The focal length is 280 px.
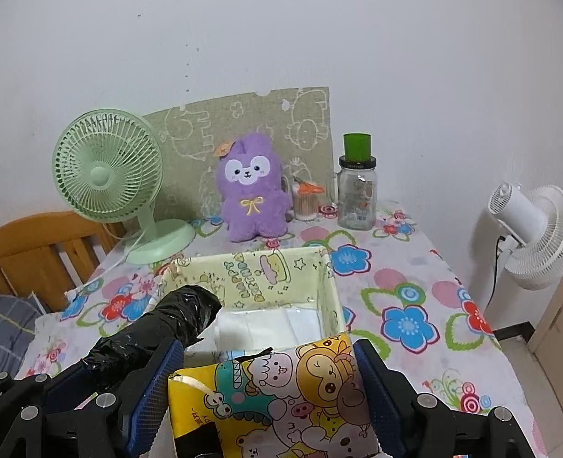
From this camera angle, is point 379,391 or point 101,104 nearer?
point 379,391

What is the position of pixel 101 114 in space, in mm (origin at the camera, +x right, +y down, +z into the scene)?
(-288, -199, 370)

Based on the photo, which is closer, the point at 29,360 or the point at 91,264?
the point at 29,360

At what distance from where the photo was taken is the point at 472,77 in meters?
0.522

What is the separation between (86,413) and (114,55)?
0.721m

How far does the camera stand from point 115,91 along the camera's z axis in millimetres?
534

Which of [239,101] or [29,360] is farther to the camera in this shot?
[239,101]

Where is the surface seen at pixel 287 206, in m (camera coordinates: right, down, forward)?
(0.012, -0.046, 0.573)

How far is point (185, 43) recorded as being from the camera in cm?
50.1

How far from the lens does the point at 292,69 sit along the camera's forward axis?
0.544 m

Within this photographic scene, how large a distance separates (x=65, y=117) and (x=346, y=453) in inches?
33.05

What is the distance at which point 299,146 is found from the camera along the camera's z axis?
62.4cm

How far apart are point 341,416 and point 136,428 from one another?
67 millimetres

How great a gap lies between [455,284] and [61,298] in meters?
1.144

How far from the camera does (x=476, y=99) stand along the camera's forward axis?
54.8 centimetres

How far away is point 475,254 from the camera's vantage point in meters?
0.754

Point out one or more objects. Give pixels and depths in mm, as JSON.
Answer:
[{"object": "tissue pack", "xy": [275, 415], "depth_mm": 81}, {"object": "box", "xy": [331, 295], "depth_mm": 264}]

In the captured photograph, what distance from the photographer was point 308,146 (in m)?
0.624
